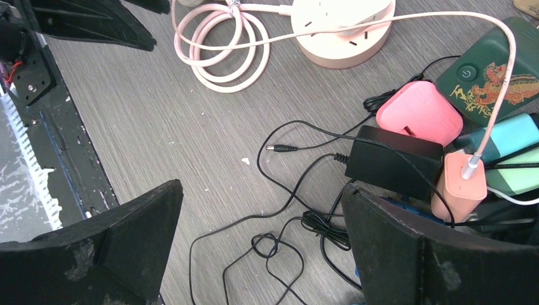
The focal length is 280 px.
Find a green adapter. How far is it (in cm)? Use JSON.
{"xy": [468, 82], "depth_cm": 21.5}
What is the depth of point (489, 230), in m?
0.220
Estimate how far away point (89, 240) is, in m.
0.073
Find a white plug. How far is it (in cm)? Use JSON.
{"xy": [349, 13], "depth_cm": 24.4}
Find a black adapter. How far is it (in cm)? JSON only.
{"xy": [377, 166], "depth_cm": 24.4}
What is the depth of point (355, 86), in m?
0.290
